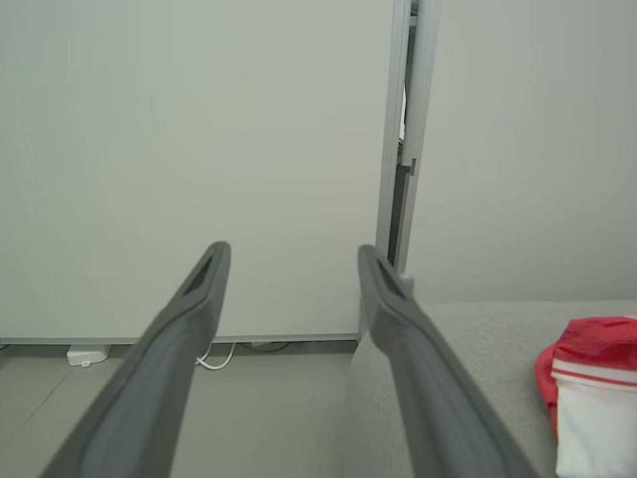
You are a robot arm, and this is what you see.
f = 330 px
Between point (404, 145) and the clothing @ (624, 372), how far is it?
Answer:
Roughly 49.8 cm in a straight line.
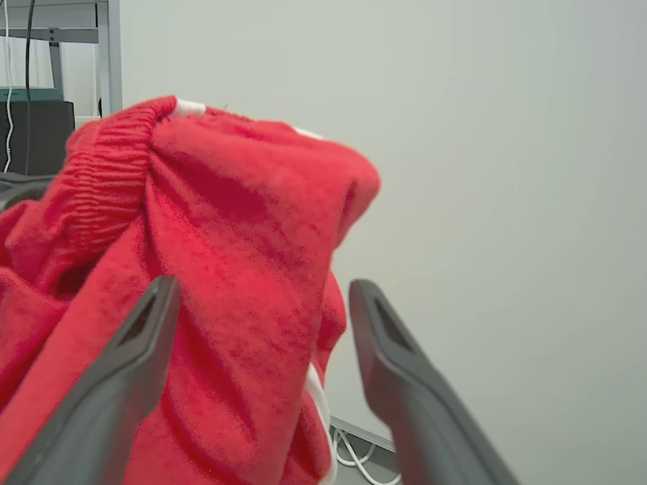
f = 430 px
Between the computer @ (0, 135) and point (60, 345), how far is it?
Answer:
Roughly 201.1 cm in a straight line.
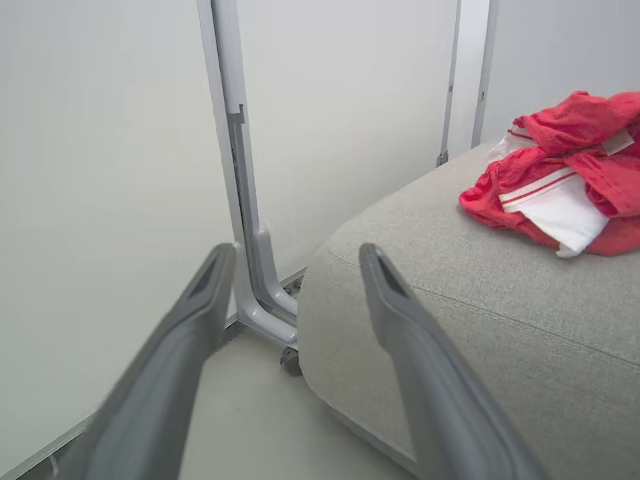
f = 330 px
Between the grey seat @ (513, 321) and the metal post @ (243, 199), how far is it?
Answer:
Roughly 51.6 cm in a straight line.
